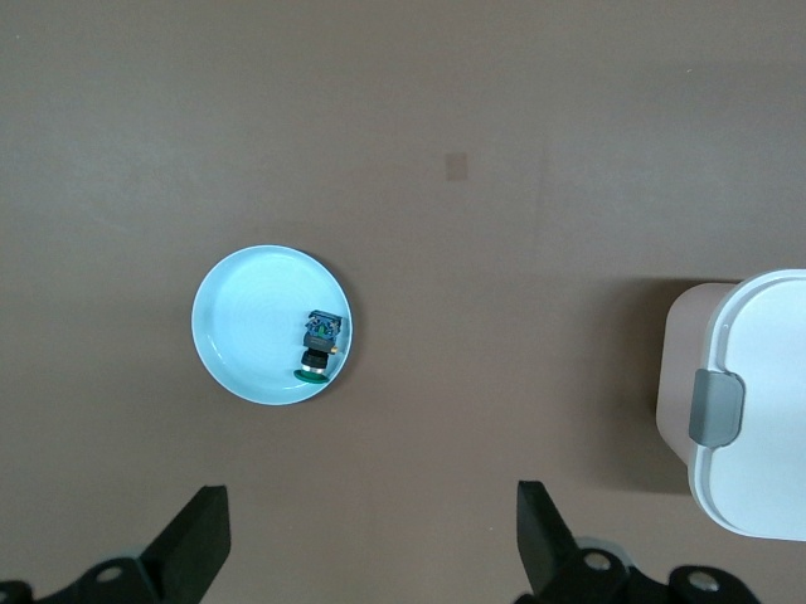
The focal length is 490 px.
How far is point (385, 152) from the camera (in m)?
0.536
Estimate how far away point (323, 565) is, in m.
0.610
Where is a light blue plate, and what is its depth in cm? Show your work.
Position in the image: (256, 298)
Endpoints: (192, 325), (351, 325)
Apparent span = 351 − 192 = 159 px
Physical span ≈ 18.3 cm
Depth = focal length × physical span ÷ apparent span = 490 × 18.3 ÷ 159 = 56.4 cm
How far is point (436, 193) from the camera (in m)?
0.540
